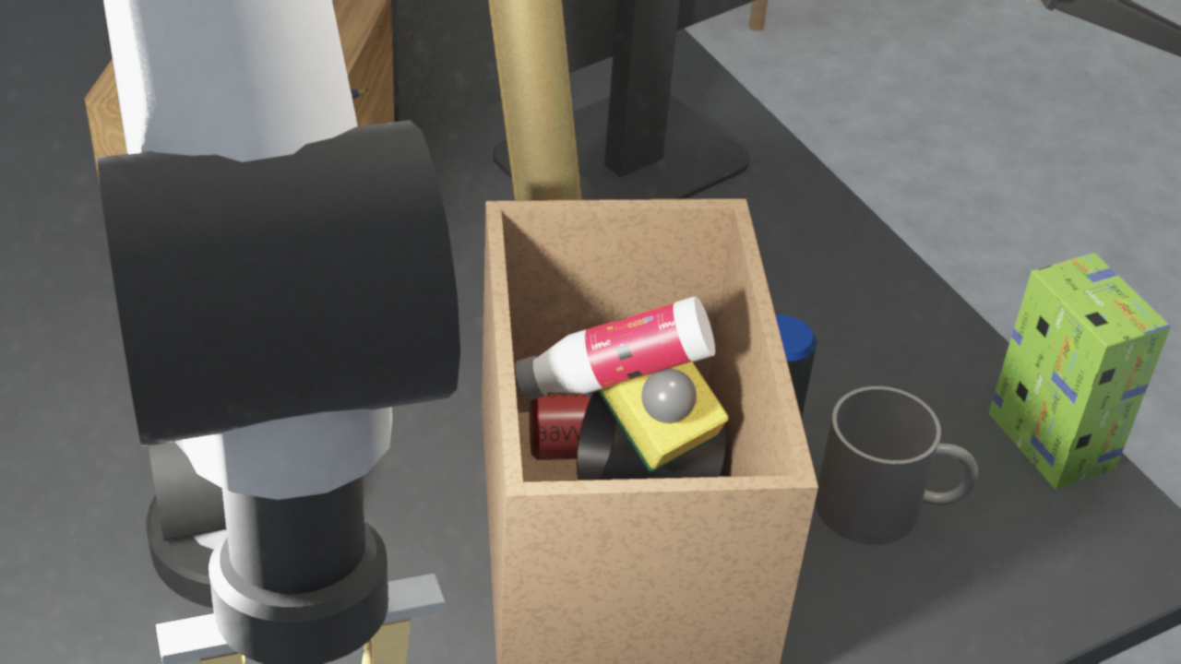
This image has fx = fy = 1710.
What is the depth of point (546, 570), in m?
1.129
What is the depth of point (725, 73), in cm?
184.0
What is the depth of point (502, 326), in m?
1.193
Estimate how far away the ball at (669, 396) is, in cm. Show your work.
Actual size: about 3.9 cm
Edge pixels: (642, 405), (695, 388)
Size in the image = sqrt((695 - 642)^2 + (405 - 388)^2) = 56 px
Distance = focal length * actual size / size in the image = 1710 * 3.9 / 56 = 119.1 cm
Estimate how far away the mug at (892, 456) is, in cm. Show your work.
Actual size: about 12.2 cm
Edge pixels: (822, 518), (937, 417)
Size in the image = sqrt((937 - 822)^2 + (518 - 417)^2) = 153 px
Distance = focal length * actual size / size in the image = 1710 * 12.2 / 153 = 136.4 cm
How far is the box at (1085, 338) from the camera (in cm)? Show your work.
Actual size: about 17.8 cm
Edge pixels: (1036, 467), (1112, 270)
Size in the image = sqrt((1112 - 1036)^2 + (467 - 270)^2) = 211 px
Distance = focal length * actual size / size in the image = 1710 * 17.8 / 211 = 144.3 cm
